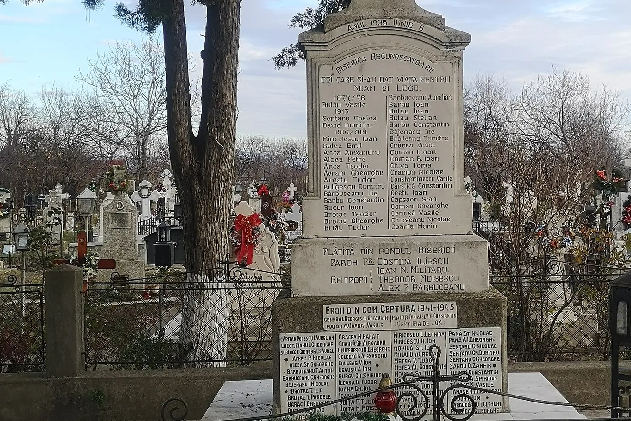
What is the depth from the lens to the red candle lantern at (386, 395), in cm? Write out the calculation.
Edges: (385, 373), (385, 413)
Real size across the line of sight: about 24.9 cm
Size in pixels = 413 - 373 = 40 px
Focal length: about 880 px
Depth = focal length * real size / size in pixels = 880 * 24.9 / 40 = 547.8 cm
